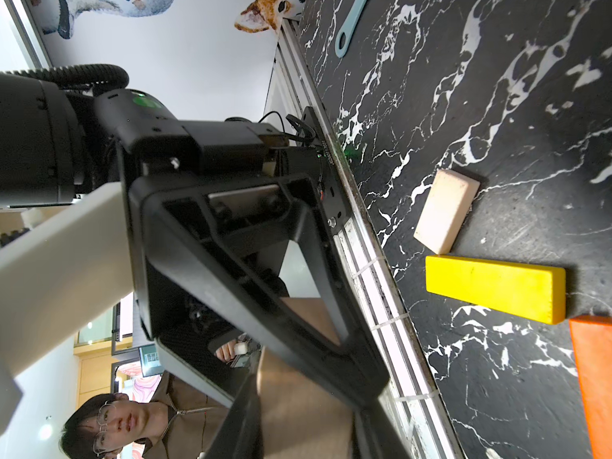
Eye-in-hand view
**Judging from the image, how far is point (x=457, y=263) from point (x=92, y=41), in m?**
Close to 0.645 meters.

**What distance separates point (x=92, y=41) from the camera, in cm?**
Close to 47.6 centimeters.

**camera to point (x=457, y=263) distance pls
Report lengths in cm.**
20.6 centimeters, roughly.

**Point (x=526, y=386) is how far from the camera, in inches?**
Looks like 7.1 inches.

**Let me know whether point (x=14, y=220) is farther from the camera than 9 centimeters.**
Yep

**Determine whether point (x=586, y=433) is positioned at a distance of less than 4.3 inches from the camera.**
Nope

